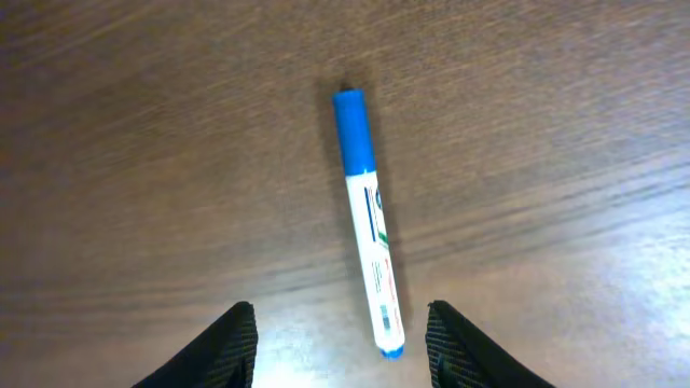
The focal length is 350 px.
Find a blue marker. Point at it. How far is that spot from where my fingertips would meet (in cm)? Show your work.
Where the fingertips would meet: at (342, 318), depth: about 9.5 cm
Blue marker: at (367, 231), depth: about 16.8 cm
Forward = object depth - fingertip depth = 16.8 - 9.5 = 7.3 cm
Right of the fingertips: about 1.1 cm
Down from the fingertips: about -1.6 cm
Distance = sqrt(forward^2 + right^2 + down^2) = sqrt(7.3^2 + 1.1^2 + (-1.6)^2) = 7.6 cm
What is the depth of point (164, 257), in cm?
21.1
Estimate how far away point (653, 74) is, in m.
0.15
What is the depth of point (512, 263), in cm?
17.8
